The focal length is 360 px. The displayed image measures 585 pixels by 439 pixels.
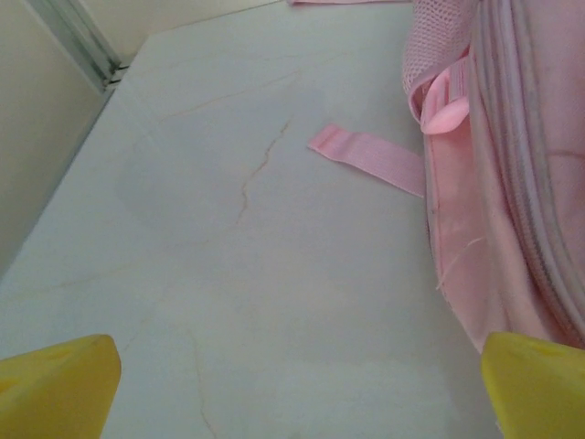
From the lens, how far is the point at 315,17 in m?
0.358

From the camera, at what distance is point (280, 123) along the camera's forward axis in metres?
0.278

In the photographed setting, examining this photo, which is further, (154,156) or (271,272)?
(154,156)

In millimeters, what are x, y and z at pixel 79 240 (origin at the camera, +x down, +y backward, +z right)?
(16, -263, -157)

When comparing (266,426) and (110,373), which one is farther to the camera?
(266,426)

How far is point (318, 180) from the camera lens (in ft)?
0.767

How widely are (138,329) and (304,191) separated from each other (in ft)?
0.422

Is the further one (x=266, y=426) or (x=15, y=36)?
(x=15, y=36)

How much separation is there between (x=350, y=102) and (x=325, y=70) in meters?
0.052

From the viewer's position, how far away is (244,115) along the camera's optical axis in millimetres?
296

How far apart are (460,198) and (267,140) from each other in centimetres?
14.3

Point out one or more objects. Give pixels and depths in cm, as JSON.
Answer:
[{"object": "loose strap", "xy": [366, 155], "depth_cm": 23.4}]

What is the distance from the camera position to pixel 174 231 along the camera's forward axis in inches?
9.54

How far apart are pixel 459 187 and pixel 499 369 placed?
129 millimetres

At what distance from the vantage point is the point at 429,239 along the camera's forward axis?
0.187m

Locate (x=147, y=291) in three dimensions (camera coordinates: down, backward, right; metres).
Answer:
(0.044, -0.220, -0.089)

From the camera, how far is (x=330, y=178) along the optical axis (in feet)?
0.759

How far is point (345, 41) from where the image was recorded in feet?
1.044
